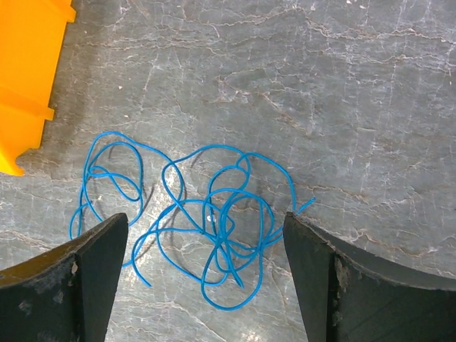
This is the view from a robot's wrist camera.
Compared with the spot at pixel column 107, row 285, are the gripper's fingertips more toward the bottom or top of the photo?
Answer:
The gripper's fingertips are nearer the top of the photo than the spot at pixel column 107, row 285.
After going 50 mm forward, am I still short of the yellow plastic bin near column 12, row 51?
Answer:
Yes
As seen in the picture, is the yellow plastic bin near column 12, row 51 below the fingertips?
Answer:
No.
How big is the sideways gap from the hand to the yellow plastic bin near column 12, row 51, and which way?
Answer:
Roughly 137 mm to the left for the yellow plastic bin near column 12, row 51.
